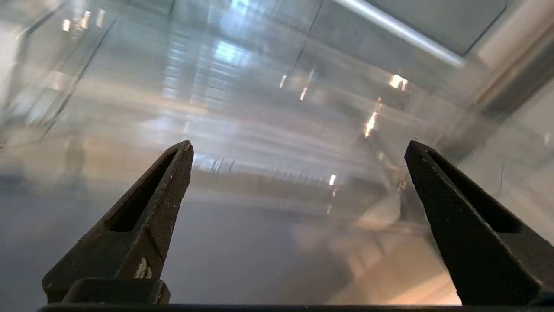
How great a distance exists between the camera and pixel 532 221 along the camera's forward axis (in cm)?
27.6

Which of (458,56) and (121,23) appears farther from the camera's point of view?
(458,56)

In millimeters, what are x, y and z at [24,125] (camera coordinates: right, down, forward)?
(-232, -29, 251)

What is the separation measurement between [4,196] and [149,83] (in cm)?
15.9

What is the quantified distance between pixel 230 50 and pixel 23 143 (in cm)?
20.4

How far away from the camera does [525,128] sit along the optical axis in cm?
29.5

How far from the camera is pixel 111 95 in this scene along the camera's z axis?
281 mm

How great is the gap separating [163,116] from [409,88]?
0.311 m

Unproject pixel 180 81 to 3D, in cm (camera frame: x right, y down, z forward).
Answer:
(-10.4, -8.0, 29.5)

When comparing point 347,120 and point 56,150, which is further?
point 347,120

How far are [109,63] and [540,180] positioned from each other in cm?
44.1

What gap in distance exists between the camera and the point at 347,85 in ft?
1.139

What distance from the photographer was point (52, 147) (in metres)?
0.249

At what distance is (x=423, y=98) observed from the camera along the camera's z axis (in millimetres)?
385

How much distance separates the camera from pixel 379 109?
1.258 ft

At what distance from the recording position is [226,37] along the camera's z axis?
278 millimetres

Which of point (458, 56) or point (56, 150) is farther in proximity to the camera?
point (458, 56)

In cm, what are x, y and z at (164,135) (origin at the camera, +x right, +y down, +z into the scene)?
(-12.8, -2.4, 31.2)

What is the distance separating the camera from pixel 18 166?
0.226 meters

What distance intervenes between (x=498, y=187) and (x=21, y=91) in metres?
0.492

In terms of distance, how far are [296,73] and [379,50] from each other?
10.2 centimetres
